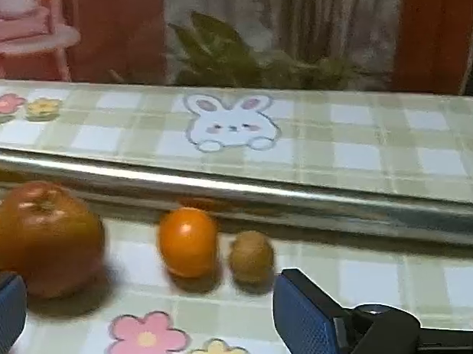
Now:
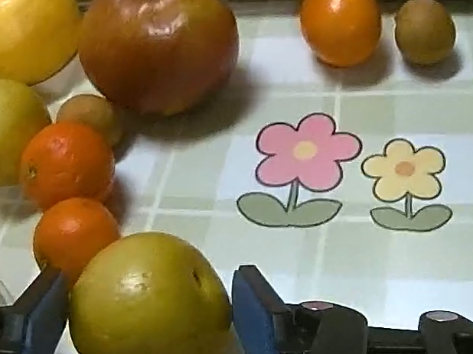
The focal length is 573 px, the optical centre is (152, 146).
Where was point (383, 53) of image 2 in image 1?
[216, 269]
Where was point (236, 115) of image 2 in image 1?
[98, 305]
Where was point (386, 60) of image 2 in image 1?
[218, 275]
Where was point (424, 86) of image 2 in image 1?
[243, 298]
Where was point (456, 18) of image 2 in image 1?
[280, 246]
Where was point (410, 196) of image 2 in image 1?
out of view
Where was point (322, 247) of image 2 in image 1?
out of view
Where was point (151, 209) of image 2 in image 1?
out of view
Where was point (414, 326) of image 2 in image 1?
out of view
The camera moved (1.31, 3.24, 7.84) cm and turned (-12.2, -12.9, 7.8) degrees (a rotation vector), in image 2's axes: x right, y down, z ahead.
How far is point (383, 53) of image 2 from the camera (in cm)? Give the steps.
In image 1: (216, 269)
Lens distortion: too large to triangulate
Depth ≈ 23.7 cm
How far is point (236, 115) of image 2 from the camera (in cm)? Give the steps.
In image 1: (98, 305)
Lens distortion: too large to triangulate
Depth ≈ 24.2 cm
